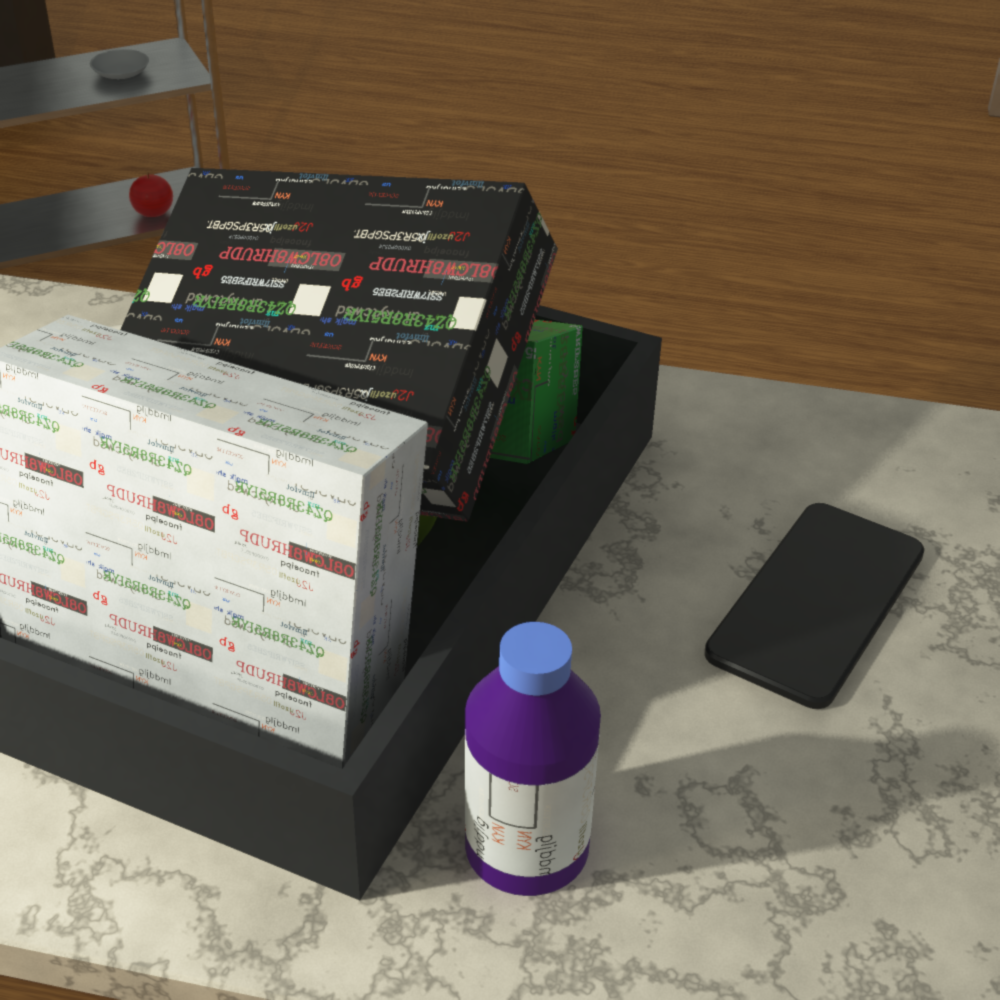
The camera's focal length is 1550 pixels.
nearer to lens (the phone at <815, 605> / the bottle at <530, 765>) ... The bottle.
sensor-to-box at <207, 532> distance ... 70.4 centimetres.
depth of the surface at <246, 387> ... 71.6 centimetres.
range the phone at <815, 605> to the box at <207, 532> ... 33.9 centimetres.
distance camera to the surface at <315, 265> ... 81.3 centimetres.
